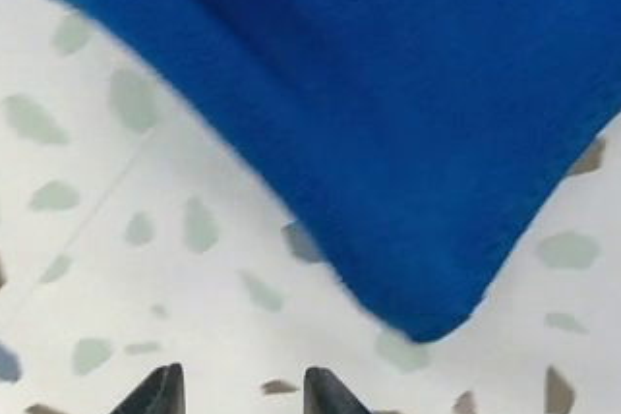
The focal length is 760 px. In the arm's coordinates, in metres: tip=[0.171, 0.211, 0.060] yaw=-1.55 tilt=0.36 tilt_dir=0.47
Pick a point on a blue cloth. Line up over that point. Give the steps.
Blue cloth: pixel (409, 10)
Where the gripper would land: (279, 253)
Gap right in the image ~ 0.025 m
Gap up in the image ~ 0.063 m
Image right, in the arm's axes = (cos(yaw), sin(yaw)) = (cos(-1.55), sin(-1.55)) = (0.021, -1.000)
Image up, in the arm's axes = (-sin(yaw), cos(yaw)) = (1.000, 0.021)
Move = gap right * image right + gap up * image up = 0.025 * (0.021, -1.000) + 0.063 * (1.000, 0.021) = (0.064, -0.024) m
Goal = tip + move = (0.171, 0.211) + (0.064, -0.024) = (0.235, 0.187) m
Length of the move = sqrt(0.064**2 + (-0.024)**2) = 0.068 m
Lined up to begin with (within 0.02 m)? 0.068 >= 0.02, so no
